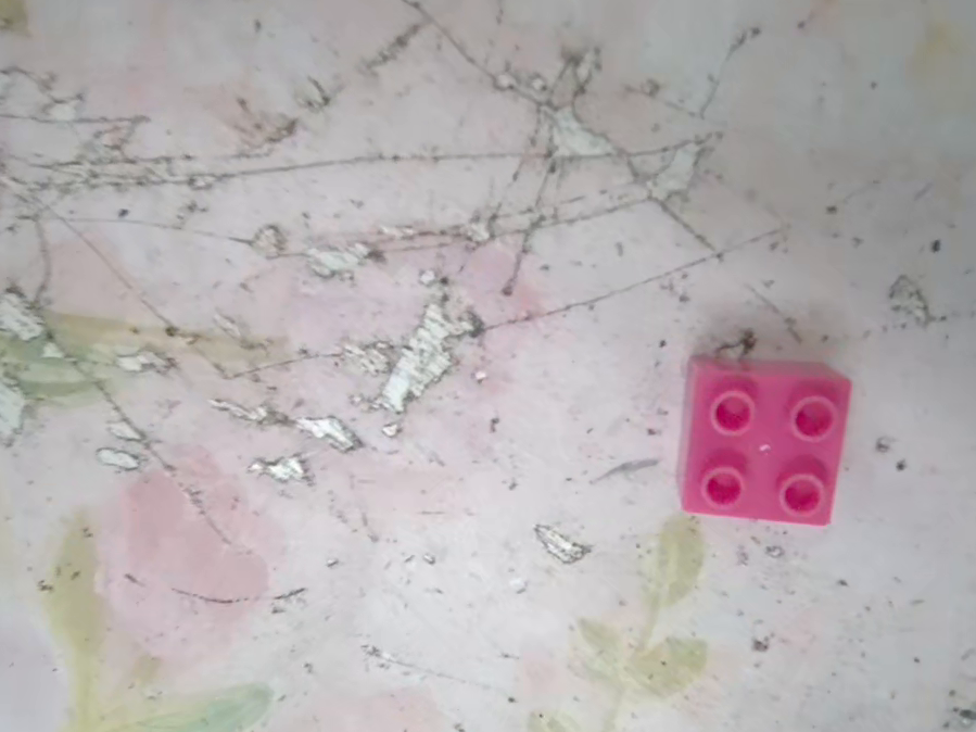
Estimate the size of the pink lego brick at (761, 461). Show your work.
Physical size ≈ 3.3 cm
Edges: (756, 520), (770, 362)
Apparent size = sqrt((770 - 756)^2 + (520 - 362)^2) = 159 px
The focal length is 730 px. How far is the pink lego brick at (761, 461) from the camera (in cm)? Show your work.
Depth = focal length * physical size / apparent size = 730 * 3.3 / 159 = 15.2 cm
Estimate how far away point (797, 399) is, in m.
0.156
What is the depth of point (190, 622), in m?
0.241
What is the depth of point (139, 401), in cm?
22.5
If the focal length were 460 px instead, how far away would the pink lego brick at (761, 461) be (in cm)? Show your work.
Depth = focal length * physical size / apparent size = 460 * 3.3 / 159 = 9.5 cm
